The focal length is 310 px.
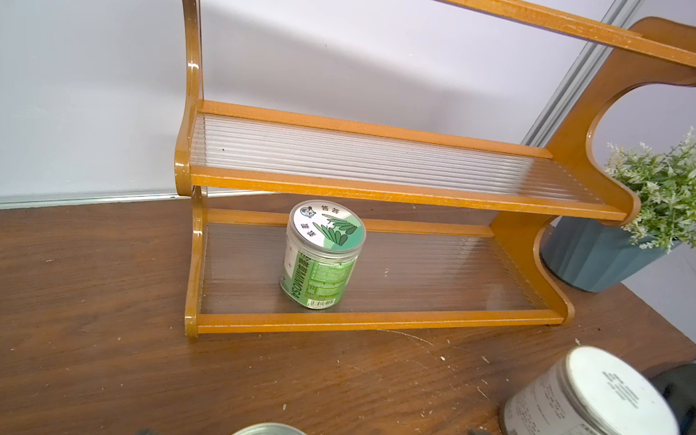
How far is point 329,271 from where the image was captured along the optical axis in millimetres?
325

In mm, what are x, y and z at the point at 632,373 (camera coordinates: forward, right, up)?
(298, 249, -131)

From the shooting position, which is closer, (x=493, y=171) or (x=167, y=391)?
(x=167, y=391)

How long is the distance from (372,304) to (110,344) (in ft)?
0.937

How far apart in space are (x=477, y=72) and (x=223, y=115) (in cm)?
47.0

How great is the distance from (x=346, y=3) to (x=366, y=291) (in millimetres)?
358

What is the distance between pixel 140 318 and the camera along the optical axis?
0.980 ft

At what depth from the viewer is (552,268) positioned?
56.6cm

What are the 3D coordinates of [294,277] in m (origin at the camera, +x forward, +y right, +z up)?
(0.338, -0.060, -0.064)

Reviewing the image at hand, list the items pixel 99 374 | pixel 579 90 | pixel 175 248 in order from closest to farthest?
pixel 99 374 < pixel 175 248 < pixel 579 90

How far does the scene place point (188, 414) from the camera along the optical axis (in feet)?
0.810

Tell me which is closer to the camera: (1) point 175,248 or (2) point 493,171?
(1) point 175,248

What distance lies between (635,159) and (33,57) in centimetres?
76.5

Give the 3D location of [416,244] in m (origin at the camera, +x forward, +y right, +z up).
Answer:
(0.500, 0.103, -0.043)

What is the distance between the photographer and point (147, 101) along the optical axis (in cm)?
40.4

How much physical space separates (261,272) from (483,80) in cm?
51.9

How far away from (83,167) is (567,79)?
2.861 feet

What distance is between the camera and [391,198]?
0.301 m

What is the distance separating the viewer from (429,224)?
547 mm

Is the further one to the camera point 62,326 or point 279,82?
point 279,82

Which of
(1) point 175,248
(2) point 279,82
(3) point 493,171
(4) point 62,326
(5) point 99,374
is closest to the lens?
(5) point 99,374

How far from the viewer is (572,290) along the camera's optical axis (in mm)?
553

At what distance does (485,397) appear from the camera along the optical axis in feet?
1.148
